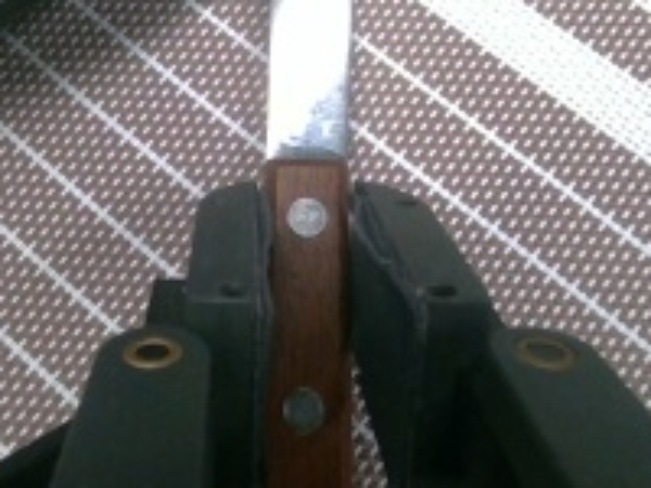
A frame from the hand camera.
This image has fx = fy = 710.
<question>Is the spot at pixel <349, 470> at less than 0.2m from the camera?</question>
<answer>Yes.</answer>
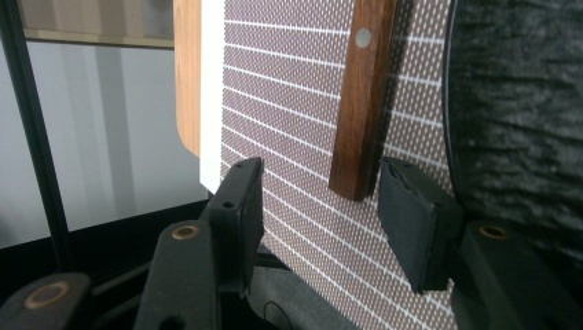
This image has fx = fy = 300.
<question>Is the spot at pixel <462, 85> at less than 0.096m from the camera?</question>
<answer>Yes.</answer>
